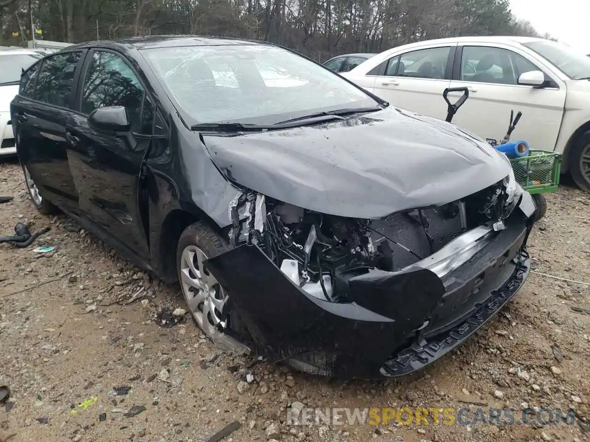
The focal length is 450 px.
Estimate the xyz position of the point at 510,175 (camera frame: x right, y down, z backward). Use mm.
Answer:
(1266, -267, -2664)

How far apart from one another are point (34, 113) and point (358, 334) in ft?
11.7

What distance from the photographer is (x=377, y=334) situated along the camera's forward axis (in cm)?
186

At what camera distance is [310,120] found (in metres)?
2.69

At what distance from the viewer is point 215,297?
2.43 metres

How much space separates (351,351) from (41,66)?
4.02 meters

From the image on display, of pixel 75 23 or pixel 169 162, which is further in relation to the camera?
pixel 75 23

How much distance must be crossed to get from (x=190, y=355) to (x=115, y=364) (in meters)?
0.41

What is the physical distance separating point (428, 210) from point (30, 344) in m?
2.43

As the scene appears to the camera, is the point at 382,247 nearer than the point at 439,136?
Yes

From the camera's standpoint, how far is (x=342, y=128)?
261 cm

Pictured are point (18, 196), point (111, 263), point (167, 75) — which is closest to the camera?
point (167, 75)

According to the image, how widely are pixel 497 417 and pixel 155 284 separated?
2.33 metres

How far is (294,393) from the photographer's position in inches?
87.7

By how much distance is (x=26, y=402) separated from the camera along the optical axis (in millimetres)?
2279

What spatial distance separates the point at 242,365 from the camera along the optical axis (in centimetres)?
242

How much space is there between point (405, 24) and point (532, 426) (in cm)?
3126

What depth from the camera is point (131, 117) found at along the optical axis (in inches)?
109

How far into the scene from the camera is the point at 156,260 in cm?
278

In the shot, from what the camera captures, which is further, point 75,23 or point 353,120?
point 75,23

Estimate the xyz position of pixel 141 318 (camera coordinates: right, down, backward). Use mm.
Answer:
(-985, 630, -2914)

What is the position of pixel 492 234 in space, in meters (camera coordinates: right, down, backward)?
(1.05, 0.07, -2.42)

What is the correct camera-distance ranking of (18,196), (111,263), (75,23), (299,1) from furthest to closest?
(299,1) → (75,23) → (18,196) → (111,263)
